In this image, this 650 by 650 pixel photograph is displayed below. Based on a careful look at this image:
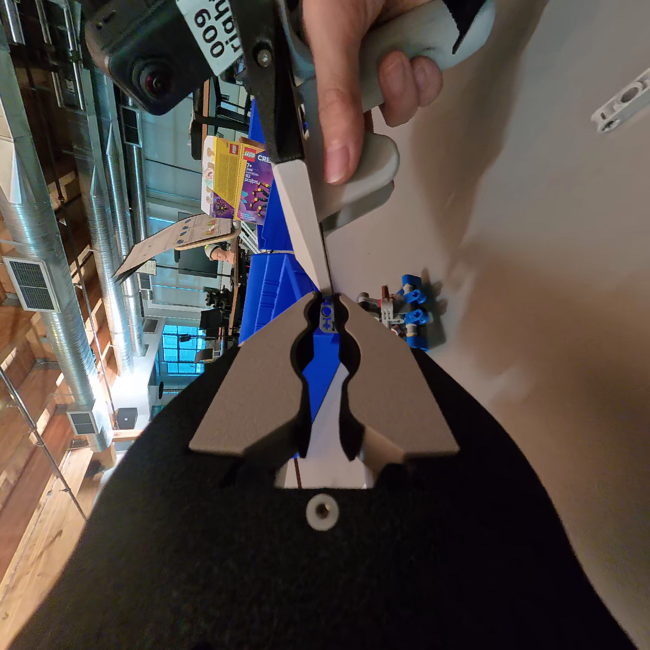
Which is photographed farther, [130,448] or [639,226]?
[639,226]

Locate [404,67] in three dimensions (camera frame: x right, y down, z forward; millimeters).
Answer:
(38, -124, 131)

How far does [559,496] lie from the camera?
12.1 centimetres

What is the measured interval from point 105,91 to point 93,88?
0.545 feet

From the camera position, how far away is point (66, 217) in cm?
418.3

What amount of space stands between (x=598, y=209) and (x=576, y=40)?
0.09m

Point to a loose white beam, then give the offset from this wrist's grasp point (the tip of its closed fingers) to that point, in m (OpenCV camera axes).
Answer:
(622, 102), offset (0.118, -0.074, -0.045)

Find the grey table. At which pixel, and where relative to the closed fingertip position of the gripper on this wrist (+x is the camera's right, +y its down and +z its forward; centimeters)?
(527,246), offset (10.6, -2.7, -1.0)

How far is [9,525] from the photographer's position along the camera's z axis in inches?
143.46

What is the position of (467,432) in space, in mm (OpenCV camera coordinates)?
(36, 27, 69)

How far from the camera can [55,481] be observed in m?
4.47

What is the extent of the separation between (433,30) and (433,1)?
10mm

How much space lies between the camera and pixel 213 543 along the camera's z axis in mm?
46

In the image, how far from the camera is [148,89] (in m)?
0.16

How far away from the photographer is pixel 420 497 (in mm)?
52

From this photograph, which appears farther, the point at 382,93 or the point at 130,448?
the point at 382,93

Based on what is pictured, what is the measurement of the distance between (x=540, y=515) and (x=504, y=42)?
0.796 ft

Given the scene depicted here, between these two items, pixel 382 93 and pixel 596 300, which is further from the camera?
pixel 382 93

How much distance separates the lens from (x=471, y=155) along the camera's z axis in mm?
179
